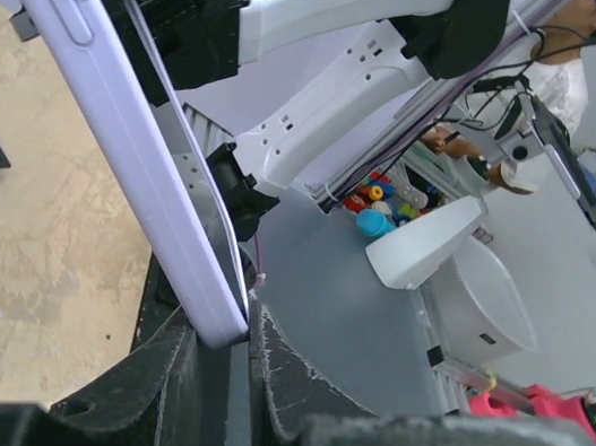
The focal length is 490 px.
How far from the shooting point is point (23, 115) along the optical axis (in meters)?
0.544

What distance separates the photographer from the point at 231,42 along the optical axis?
0.311 m

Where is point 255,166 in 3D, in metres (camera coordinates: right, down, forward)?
(-0.045, -0.057, 0.494)

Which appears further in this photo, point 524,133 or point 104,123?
point 524,133

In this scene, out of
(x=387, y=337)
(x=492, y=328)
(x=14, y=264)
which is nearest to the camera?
(x=14, y=264)

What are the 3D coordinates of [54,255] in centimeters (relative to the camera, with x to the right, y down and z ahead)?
(-24.3, 3.3, 46.3)

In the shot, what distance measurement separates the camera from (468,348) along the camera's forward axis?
109.0cm

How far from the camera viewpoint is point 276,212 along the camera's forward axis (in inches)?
30.96

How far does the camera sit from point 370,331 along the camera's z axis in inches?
30.17

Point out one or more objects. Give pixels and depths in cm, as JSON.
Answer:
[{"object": "lavender phone case", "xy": [127, 149], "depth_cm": 9.2}]

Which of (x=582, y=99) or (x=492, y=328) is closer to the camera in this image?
(x=492, y=328)

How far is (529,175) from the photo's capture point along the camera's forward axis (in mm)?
1593

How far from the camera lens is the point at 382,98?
1.523 feet

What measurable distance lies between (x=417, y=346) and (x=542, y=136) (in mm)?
384

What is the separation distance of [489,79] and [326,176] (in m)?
0.303

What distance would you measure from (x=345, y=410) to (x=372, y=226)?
2.825 feet

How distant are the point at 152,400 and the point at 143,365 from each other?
0.059 feet

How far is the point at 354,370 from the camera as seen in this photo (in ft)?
2.230
